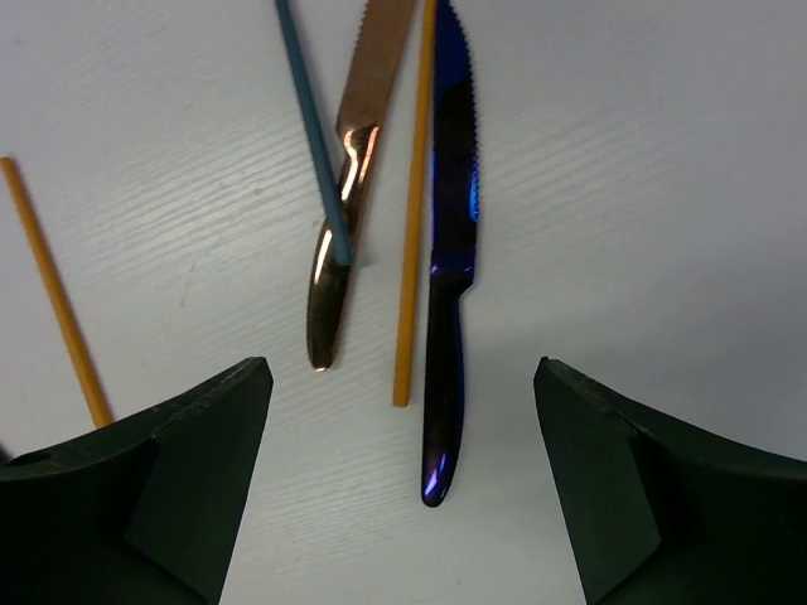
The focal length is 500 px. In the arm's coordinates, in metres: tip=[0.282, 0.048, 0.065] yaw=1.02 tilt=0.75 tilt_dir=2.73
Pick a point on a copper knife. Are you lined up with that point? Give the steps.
Copper knife: pixel (385, 25)
Going straight down, the gripper lands at: (421, 332)
Error right in the image ≈ -0.013 m
Error up in the image ≈ 0.125 m
Image right, in the arm's axes = (cos(yaw), sin(yaw)) = (cos(1.02), sin(1.02)) = (0.523, 0.852)
Image up, in the arm's axes = (-sin(yaw), cos(yaw)) = (-0.852, 0.523)
Move = error right × image right + error up × image up = -0.013 × (0.523, 0.852) + 0.125 × (-0.852, 0.523) = (-0.113, 0.054) m
Goal = tip + move = (0.282, 0.048) + (-0.113, 0.054) = (0.169, 0.102) m
Length of the move = √((-0.113)² + 0.054²) = 0.125 m
Lined up (within 0.02 m)? 0.125 ≥ 0.02, so no
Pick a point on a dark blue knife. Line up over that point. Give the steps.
Dark blue knife: pixel (455, 188)
Going straight down, the gripper lands at: (421, 332)
Error right in the image ≈ 0.015 m
Error up in the image ≈ 0.060 m
Image right, in the arm's axes = (cos(yaw), sin(yaw)) = (cos(1.02), sin(1.02)) = (0.523, 0.852)
Image up, in the arm's axes = (-sin(yaw), cos(yaw)) = (-0.852, 0.523)
Move = error right × image right + error up × image up = 0.015 × (0.523, 0.852) + 0.060 × (-0.852, 0.523) = (-0.043, 0.044) m
Goal = tip + move = (0.282, 0.048) + (-0.043, 0.044) = (0.239, 0.092) m
Length of the move = √((-0.043)² + 0.044²) = 0.062 m
Lined up before moving (within 0.02 m)? 0.062 ≥ 0.02, so no
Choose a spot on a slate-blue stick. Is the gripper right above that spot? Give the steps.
Slate-blue stick: pixel (332, 202)
Going straight down, the gripper lands at: (421, 332)
Error right in the image ≈ -0.034 m
Error up in the image ≈ 0.054 m
Image right, in the arm's axes = (cos(yaw), sin(yaw)) = (cos(1.02), sin(1.02)) = (0.523, 0.852)
Image up, in the arm's axes = (-sin(yaw), cos(yaw)) = (-0.852, 0.523)
Move = error right × image right + error up × image up = -0.034 × (0.523, 0.852) + 0.054 × (-0.852, 0.523) = (-0.064, -0.001) m
Goal = tip + move = (0.282, 0.048) + (-0.064, -0.001) = (0.218, 0.047) m
Length of the move = √((-0.064)² + (-0.001)²) = 0.064 m
Lined up (within 0.02 m)? 0.064 ≥ 0.02, so no
